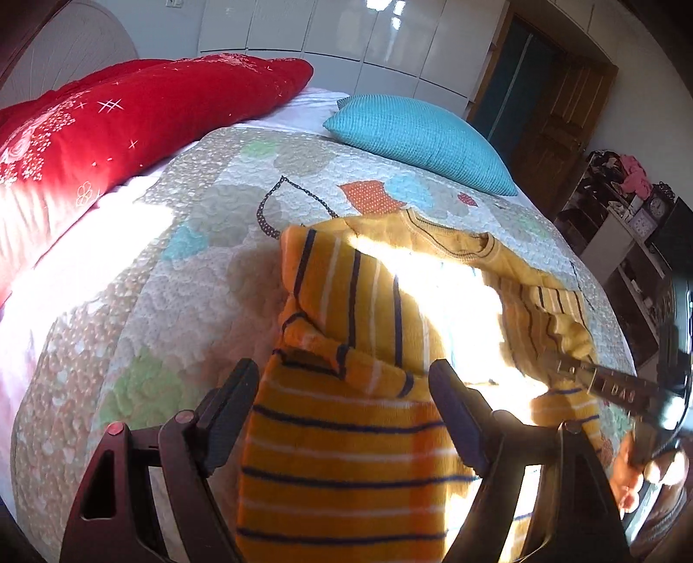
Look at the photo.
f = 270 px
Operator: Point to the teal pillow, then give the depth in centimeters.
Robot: (416, 134), 43 centimetres
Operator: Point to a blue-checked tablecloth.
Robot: I can't find the blue-checked tablecloth in this picture.
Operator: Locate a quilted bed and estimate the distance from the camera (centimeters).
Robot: (195, 269), 22 centimetres
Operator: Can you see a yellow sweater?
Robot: Yes.
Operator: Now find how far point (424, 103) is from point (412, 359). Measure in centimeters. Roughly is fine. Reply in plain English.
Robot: They're about 57 centimetres apart.
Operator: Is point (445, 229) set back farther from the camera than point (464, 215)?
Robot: No.
